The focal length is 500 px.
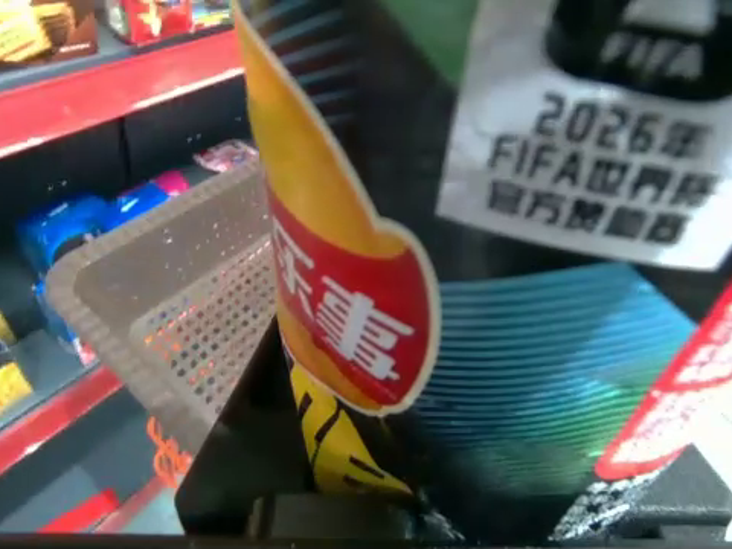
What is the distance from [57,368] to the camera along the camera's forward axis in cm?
58.7

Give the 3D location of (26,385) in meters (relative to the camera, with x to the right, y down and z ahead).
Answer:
(-0.374, 0.122, 0.566)

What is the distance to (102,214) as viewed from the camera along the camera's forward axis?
0.601 metres

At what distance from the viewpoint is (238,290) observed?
0.456 m

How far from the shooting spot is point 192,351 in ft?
1.338

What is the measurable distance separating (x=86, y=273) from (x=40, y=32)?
6.62 inches

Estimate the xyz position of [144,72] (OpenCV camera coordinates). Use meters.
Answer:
(-0.180, -0.164, 0.410)

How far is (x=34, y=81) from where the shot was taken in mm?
358

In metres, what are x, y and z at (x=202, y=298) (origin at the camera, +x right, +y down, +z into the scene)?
(-0.141, 0.020, 0.436)

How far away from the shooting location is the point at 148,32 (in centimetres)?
39.8

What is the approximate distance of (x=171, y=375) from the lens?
0.393m

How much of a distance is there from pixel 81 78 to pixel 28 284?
1.102ft

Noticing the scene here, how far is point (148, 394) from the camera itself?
1.111ft

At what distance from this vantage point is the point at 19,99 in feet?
1.156
